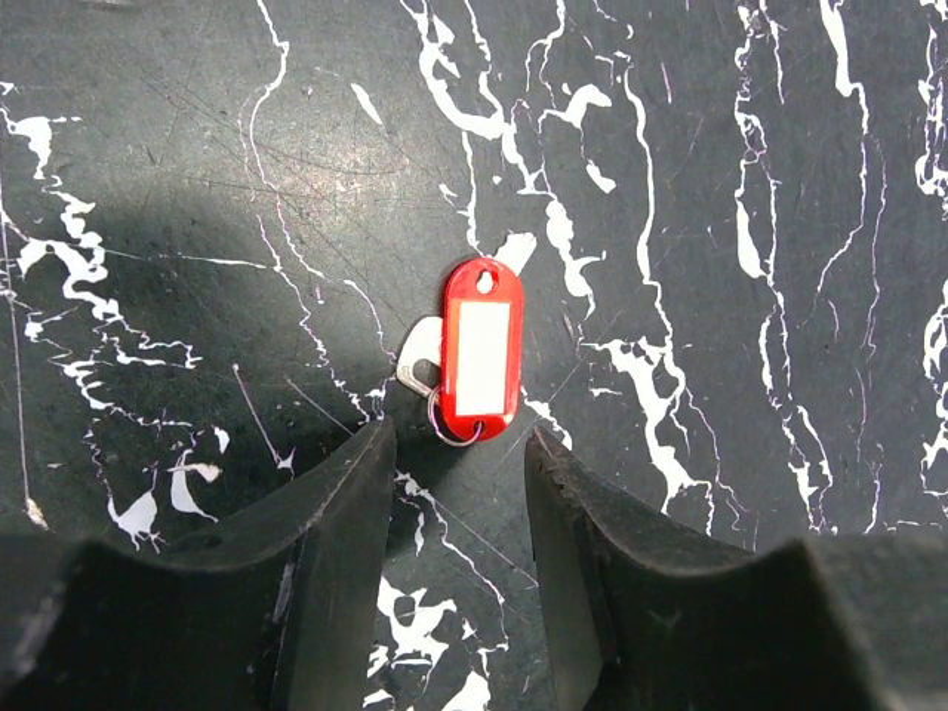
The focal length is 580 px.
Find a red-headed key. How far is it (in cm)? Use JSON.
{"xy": [482, 347], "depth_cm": 15.3}
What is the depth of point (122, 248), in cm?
12.0
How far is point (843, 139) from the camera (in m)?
0.204
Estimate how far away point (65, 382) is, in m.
0.120
